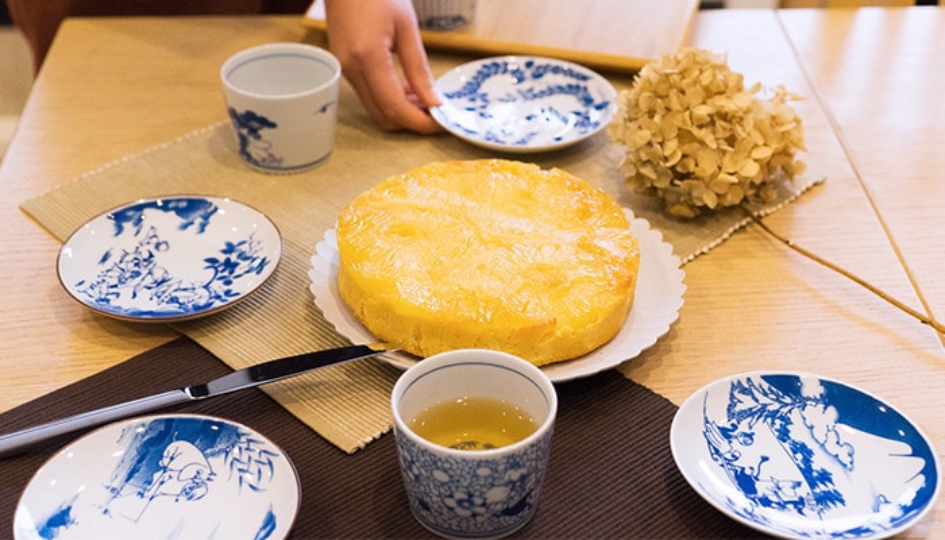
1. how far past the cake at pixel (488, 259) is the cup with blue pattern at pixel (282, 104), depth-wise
roughly 13.7 cm
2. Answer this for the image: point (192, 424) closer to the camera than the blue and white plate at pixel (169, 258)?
yes
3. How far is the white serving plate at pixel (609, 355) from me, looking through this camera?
roughly 74.2 cm
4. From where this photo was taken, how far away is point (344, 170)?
roughly 93.0 cm
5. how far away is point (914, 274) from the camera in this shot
roughly 81.9 cm
